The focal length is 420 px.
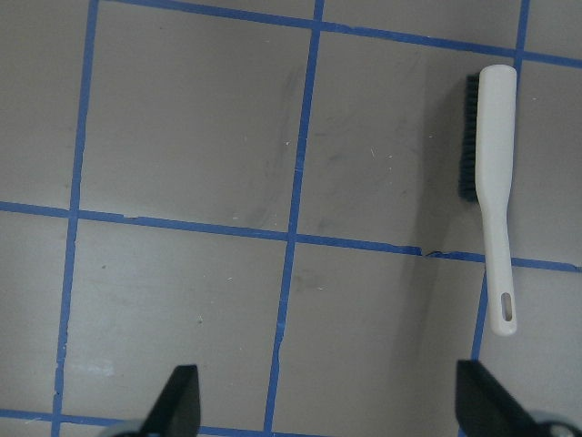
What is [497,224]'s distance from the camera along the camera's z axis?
43.6cm

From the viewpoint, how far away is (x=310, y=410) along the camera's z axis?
0.505 meters

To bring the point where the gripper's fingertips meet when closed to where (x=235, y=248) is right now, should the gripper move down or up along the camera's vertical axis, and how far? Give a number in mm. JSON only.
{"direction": "up", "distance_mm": 26}

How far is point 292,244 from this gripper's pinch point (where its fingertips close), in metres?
0.328

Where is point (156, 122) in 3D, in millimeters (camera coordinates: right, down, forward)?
(-149, -108, 466)

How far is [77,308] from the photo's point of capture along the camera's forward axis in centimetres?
47.8

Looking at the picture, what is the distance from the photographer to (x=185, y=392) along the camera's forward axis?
12.7 centimetres

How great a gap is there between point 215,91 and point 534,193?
0.388 meters

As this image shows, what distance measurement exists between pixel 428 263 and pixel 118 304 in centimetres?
36.2

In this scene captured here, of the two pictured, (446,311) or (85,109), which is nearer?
(85,109)

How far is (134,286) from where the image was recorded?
48.0cm

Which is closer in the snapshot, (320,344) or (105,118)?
(105,118)

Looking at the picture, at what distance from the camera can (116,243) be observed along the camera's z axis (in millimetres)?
475

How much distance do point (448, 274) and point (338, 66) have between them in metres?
0.273

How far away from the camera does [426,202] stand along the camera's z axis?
49.2 cm

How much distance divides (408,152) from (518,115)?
0.136 m

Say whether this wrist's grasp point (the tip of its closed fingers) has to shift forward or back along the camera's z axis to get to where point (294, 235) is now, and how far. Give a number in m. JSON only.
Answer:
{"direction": "forward", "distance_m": 0.325}

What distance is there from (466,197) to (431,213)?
0.046 meters

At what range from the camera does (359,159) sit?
483 millimetres

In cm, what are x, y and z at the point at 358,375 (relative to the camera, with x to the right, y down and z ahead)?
(8.0, 18.6, 50.5)

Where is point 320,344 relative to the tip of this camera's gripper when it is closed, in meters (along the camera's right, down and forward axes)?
(0.021, 0.089, 0.338)

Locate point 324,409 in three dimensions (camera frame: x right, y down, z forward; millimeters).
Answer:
(38, 227, 506)

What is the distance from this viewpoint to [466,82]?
0.482 meters

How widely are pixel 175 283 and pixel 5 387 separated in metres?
0.231
